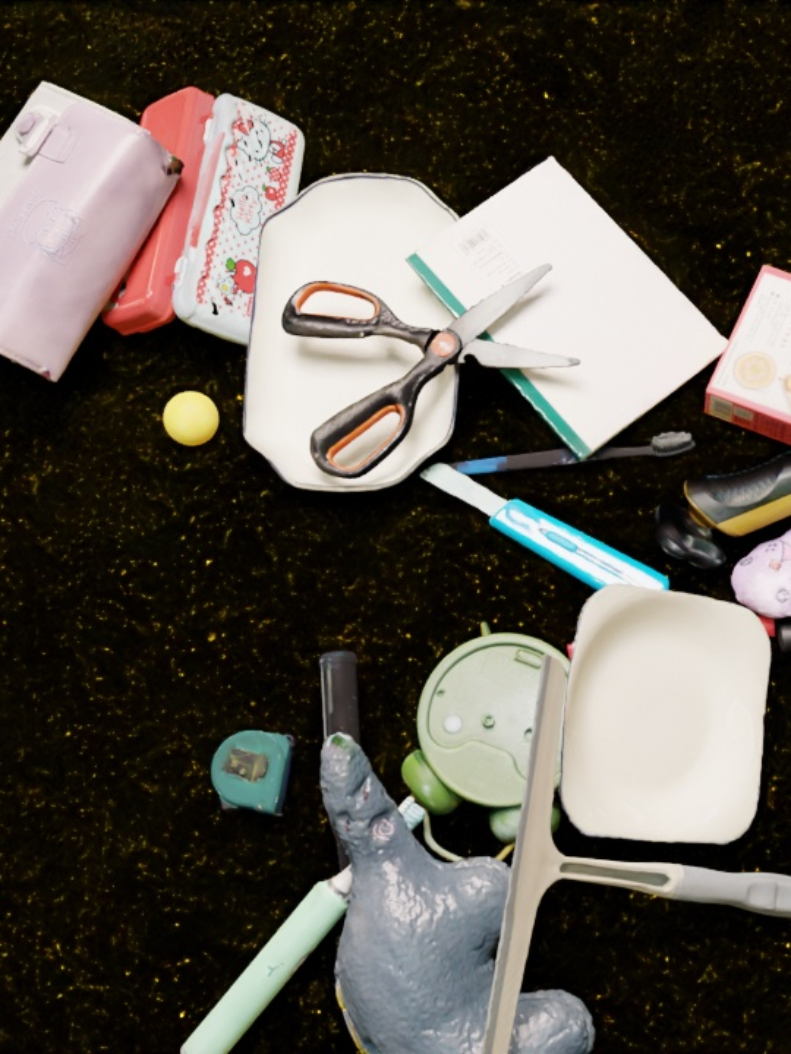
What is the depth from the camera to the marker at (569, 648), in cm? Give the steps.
Opposite edges: (566, 646), (774, 625)
True size across the view ≈ 14.7 cm
Apparent size = sqrt((774 - 566)^2 + (646 - 625)^2) = 209 px
Focal length ≈ 1340 px
Distance from the camera = focal length * true size / apparent size = 1340 * 14.7 / 209 = 94.2 cm
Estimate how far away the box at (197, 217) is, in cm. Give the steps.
Opposite edges: (192, 87), (146, 332)
True size across the view ≈ 19.8 cm
Apparent size = sqrt((192 - 146)^2 + (332 - 87)^2) = 249 px
Distance from the camera = focal length * true size / apparent size = 1340 * 19.8 / 249 = 106.6 cm
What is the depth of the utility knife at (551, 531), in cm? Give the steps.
Opposite edges: (426, 468), (659, 589)
True size across the view ≈ 19.0 cm
Apparent size = sqrt((659 - 426)^2 + (589 - 468)^2) = 263 px
Distance from the camera = focal length * true size / apparent size = 1340 * 19.0 / 263 = 96.8 cm
